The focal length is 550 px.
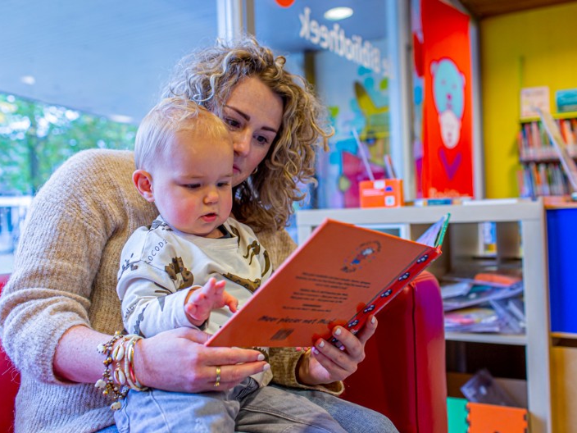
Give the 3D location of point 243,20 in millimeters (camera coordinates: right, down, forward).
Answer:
(-190, -833, 2352)

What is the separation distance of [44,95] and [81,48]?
277 mm

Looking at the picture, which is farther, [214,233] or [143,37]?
[143,37]

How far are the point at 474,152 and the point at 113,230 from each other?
4437 mm

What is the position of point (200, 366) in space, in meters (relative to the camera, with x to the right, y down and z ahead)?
(-0.12, 0.21, 0.77)

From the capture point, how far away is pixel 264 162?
1.36m

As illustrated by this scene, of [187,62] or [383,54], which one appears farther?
[383,54]

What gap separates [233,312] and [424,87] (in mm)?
2888

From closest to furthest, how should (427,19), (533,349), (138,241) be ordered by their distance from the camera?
(138,241)
(533,349)
(427,19)

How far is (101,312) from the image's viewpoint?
40.3 inches

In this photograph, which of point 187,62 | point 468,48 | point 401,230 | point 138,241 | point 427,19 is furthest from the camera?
point 468,48

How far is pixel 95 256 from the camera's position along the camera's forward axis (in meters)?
1.01

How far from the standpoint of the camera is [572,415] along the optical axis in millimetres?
1821

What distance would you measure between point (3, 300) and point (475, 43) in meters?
5.05

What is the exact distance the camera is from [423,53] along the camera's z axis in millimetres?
3370

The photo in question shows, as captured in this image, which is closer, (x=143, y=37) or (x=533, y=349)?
(x=533, y=349)

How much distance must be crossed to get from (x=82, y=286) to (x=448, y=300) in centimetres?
152

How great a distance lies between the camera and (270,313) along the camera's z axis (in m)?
0.75

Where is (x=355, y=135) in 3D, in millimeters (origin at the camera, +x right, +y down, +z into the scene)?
(396, -478, 3261)

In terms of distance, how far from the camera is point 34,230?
965 millimetres

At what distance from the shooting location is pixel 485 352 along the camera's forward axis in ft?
8.05

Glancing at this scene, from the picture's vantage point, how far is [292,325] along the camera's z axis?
32.6 inches

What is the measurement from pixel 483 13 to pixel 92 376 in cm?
516
